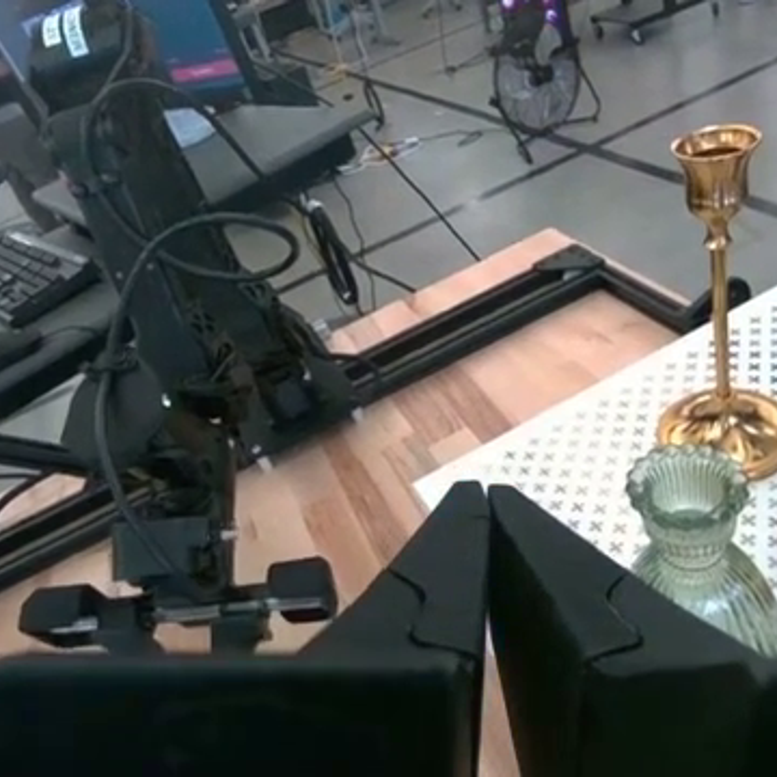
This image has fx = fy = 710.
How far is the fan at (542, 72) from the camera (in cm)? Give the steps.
Actual size ≈ 45.9 cm
Opposite edges: (494, 89), (580, 59)
Apparent size = sqrt((580 - 494)^2 + (89 - 59)^2) = 91 px
Depth = focal length * actual size / apparent size = 710 * 45.9 / 91 = 358.1 cm
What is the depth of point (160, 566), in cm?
39.1
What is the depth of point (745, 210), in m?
2.549
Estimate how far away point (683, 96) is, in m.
3.545
